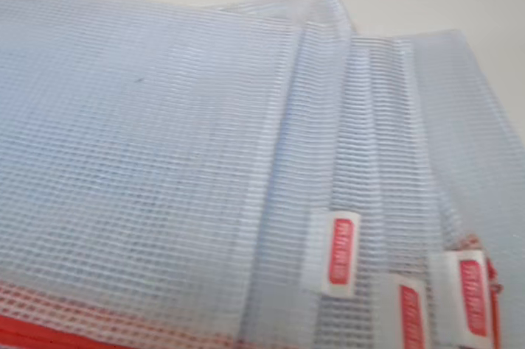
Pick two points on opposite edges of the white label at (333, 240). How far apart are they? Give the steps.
Real size ~ 3.1 cm
Edge pixels: (328, 295), (336, 211)
Size in pixels = sqrt((336 - 328)**2 + (295 - 211)**2) = 84 px
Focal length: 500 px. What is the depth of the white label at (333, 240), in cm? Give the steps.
Distance = focal length * real size / size in pixels = 500 * 3.1 / 84 = 18.5 cm
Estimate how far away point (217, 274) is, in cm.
17.5
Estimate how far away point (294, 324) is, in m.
0.165
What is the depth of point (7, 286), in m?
0.166
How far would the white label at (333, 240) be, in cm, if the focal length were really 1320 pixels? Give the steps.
Distance = focal length * real size / size in pixels = 1320 * 3.1 / 84 = 48.7 cm
